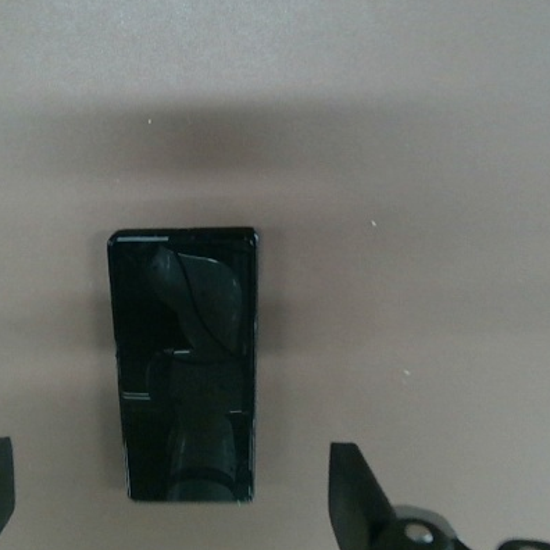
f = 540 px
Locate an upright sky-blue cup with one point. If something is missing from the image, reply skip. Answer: skip
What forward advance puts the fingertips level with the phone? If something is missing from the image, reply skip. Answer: The approach depth from the fingertips to the phone is about 10.6 cm.
